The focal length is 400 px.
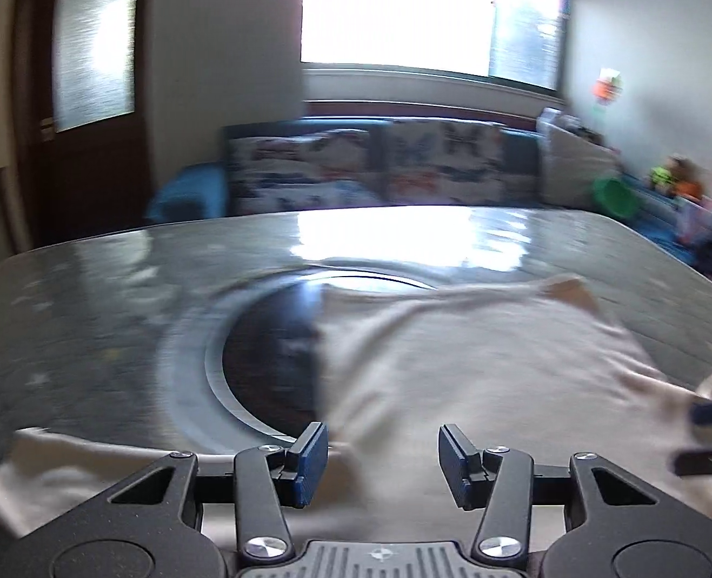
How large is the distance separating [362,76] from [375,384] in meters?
2.491

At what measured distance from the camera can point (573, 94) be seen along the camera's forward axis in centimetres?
250.3

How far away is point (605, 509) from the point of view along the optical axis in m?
0.057

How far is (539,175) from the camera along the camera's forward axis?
2.025m

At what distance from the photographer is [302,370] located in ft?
0.951

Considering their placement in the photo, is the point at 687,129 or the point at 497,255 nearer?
the point at 497,255

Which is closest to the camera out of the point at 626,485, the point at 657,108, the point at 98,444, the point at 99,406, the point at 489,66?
the point at 626,485

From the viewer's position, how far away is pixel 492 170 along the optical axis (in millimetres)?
1876

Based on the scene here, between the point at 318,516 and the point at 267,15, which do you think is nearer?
the point at 318,516

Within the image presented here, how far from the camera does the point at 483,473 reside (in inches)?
3.88

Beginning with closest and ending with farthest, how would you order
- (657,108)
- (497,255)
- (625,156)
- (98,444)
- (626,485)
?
(626,485) → (98,444) → (497,255) → (657,108) → (625,156)

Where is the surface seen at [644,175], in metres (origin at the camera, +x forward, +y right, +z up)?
(2.010, 1.810, 0.793)

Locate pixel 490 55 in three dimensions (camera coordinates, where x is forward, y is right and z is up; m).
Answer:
(2.489, 0.939, 1.755)

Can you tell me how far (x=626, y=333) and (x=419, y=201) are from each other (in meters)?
1.550

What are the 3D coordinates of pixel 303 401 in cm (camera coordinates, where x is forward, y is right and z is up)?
(26.1, -3.6, -7.5)

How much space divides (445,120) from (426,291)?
166.7 centimetres

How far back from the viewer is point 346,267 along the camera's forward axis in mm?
439

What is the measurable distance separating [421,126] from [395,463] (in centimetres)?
182.1

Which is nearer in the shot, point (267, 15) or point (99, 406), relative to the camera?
point (99, 406)

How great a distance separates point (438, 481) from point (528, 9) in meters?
3.371

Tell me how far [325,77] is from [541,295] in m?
2.342

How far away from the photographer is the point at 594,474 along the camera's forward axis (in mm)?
77

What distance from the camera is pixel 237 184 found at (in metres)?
1.606
